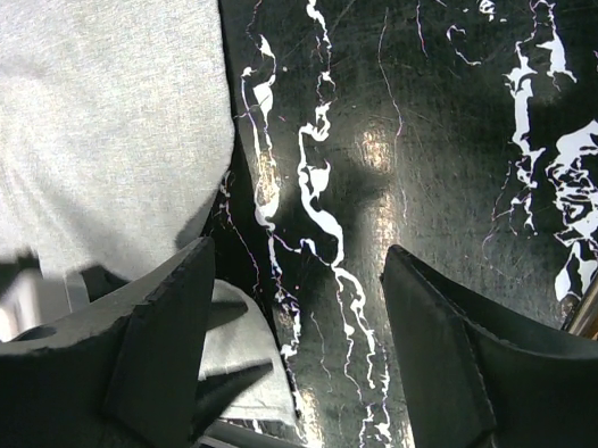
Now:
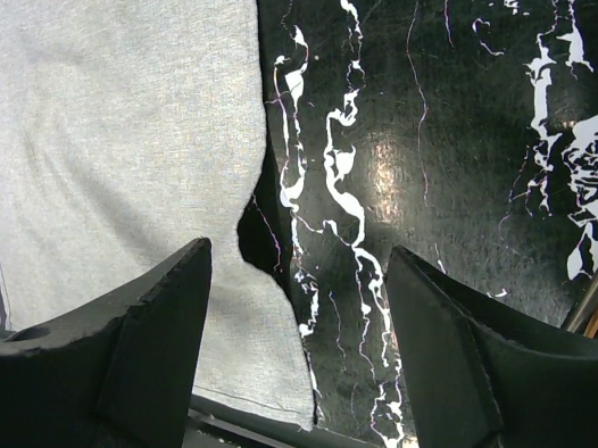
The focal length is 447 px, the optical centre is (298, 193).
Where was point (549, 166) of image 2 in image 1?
[533, 183]
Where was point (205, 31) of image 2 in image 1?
[167, 42]
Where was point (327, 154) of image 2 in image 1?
[301, 170]
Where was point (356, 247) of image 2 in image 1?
[336, 267]
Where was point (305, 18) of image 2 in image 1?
[270, 27]
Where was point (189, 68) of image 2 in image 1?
[154, 81]
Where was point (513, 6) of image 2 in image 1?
[489, 12]
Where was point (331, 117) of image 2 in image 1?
[303, 132]
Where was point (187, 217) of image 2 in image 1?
[161, 236]
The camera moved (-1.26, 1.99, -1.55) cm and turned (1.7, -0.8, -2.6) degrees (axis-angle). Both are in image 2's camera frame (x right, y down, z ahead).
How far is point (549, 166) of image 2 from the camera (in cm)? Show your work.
Match in image 1: (533, 183)
Lens distortion: small
Corrected for the turn = (533, 183) rotated by (-1.7, 0.8, 2.6) degrees = (541, 207)
Parallax in y = 207 − 166 = 41 px
Pixels from centre = 207 − 193 = 14 px
Depth = (focal length × move down − pixels from centre × move ahead) ÷ parallax = (447 × 1.99 − 14 × (-1.55)) ÷ 41 = (889.53 − (-21.7)) ÷ 41 = 911.23 ÷ 41 = 22.2 cm
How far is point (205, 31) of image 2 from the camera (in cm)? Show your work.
Match in image 1: (167, 42)
Lens distortion: small
Corrected for the turn = (167, 42) rotated by (-1.7, 0.8, 2.6) degrees = (182, 52)
Parallax in x = 182 − 205 = -23 px
Pixels from centre = 182 − 298 = -116 px
Depth = (focal length × move right − pixels from centre × move ahead) ÷ parallax = (447 × (-1.26) − (-116) × (-1.55)) ÷ (-23) = (-563.22 − 179.8) ÷ (-23) = -743.02 ÷ (-23) = 32.3 cm
